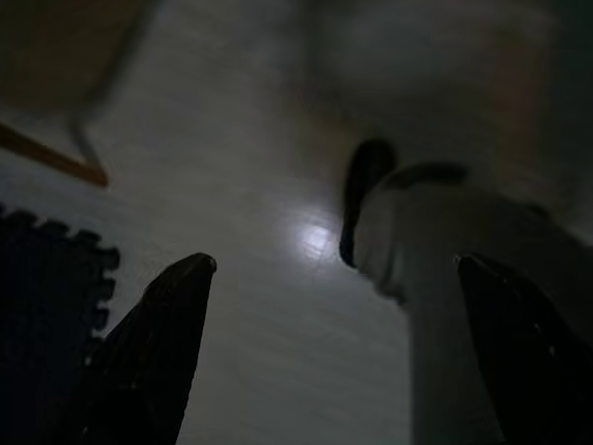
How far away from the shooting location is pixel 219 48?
61.0cm

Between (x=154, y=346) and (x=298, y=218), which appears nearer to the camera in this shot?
(x=154, y=346)

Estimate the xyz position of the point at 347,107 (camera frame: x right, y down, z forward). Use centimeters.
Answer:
(7.6, -17.2, 61.3)

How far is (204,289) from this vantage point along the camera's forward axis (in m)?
0.11

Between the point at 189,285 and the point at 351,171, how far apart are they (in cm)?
55.6

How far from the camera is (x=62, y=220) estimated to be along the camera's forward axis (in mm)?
688

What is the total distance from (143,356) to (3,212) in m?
0.78

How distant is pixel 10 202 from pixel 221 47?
1.437 feet

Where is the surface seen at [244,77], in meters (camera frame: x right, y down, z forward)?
(-0.078, -0.218, 0.617)

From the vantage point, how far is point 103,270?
0.72 m

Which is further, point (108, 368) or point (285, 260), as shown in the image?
point (285, 260)

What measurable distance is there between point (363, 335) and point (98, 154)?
533 mm

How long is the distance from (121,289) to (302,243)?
328 mm

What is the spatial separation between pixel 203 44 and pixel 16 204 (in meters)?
0.41

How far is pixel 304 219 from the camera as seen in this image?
66.0 cm

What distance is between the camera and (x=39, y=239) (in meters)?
0.70

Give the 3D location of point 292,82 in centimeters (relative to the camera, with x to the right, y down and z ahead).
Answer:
(-0.5, -21.0, 61.3)

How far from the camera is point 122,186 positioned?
2.175 feet

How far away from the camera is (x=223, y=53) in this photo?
612 millimetres

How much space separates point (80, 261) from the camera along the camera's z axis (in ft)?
2.32

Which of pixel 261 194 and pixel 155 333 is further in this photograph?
pixel 261 194
